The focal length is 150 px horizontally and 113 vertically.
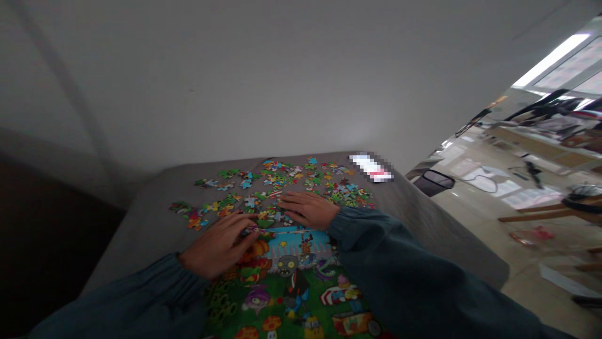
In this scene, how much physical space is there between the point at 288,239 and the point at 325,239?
0.074 meters

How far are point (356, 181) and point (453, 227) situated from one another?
0.259 meters

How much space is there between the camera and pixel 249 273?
0.241 metres

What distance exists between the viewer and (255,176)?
0.409m

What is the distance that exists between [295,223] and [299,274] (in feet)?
0.345

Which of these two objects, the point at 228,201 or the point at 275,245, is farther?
the point at 228,201

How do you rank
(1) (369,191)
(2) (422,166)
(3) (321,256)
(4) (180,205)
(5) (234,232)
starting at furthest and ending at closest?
(2) (422,166), (1) (369,191), (4) (180,205), (3) (321,256), (5) (234,232)

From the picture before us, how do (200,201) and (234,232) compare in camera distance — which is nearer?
(234,232)

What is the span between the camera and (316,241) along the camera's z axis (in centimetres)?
29.7

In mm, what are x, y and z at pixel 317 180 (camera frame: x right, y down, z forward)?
(34, 38, 431)

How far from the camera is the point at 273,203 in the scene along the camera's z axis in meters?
0.353

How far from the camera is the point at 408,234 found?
0.972 ft

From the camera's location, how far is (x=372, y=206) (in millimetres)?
384

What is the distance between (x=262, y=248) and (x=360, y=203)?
0.257m

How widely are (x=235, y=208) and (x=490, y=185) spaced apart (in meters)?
2.881

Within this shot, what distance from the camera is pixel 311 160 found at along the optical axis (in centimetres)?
49.7

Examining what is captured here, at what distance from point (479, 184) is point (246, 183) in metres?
2.827

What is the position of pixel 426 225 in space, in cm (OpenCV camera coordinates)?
(28.5, 17.3, 35.4)

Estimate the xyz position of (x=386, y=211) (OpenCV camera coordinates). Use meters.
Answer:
(0.204, 0.136, 0.377)

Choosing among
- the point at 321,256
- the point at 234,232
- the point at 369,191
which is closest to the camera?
the point at 234,232

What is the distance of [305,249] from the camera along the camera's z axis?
11.06 inches

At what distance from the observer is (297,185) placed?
40.7 cm

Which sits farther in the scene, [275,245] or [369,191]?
[369,191]
